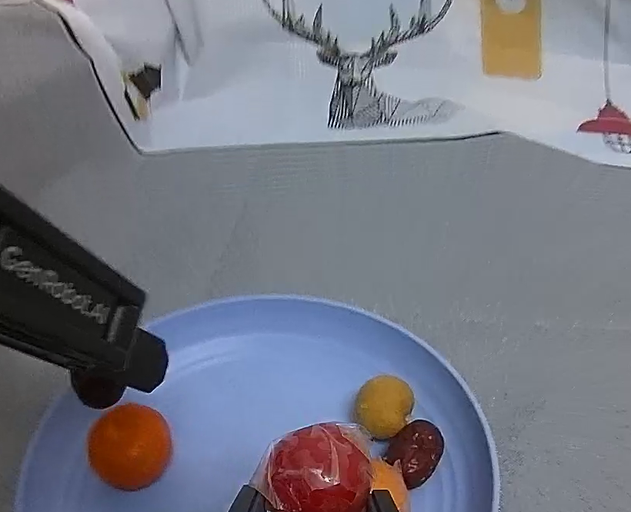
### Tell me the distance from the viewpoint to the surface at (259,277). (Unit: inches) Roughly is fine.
14 inches

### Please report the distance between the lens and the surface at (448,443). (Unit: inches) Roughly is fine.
9 inches

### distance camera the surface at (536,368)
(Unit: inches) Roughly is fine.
11 inches

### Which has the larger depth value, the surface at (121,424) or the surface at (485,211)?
the surface at (485,211)

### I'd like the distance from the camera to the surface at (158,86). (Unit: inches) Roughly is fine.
22 inches

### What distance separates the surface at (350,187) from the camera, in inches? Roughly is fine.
17 inches

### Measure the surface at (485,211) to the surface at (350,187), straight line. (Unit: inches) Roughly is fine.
4 inches

